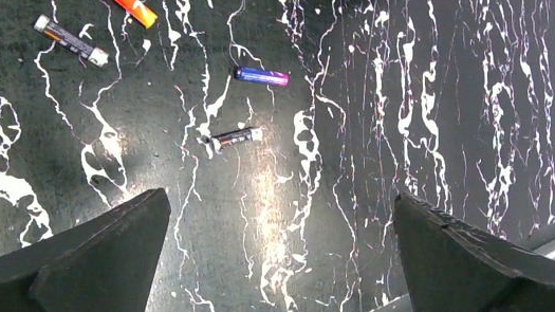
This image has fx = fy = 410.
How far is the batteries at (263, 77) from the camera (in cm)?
33.7
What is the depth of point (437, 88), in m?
0.46
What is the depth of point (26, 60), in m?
0.24
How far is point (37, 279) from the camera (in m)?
0.07
